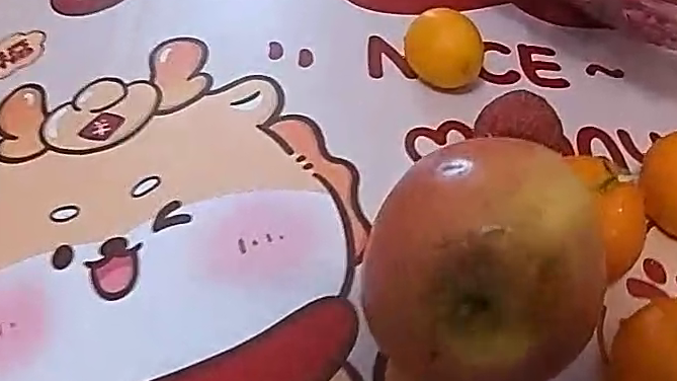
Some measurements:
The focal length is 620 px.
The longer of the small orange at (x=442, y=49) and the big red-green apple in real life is the big red-green apple.
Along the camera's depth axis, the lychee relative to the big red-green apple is farther.
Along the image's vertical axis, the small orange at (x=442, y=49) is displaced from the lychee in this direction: up.
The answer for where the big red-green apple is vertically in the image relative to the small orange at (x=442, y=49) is down.
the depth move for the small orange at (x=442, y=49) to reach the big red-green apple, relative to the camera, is closer
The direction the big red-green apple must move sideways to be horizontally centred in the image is left.
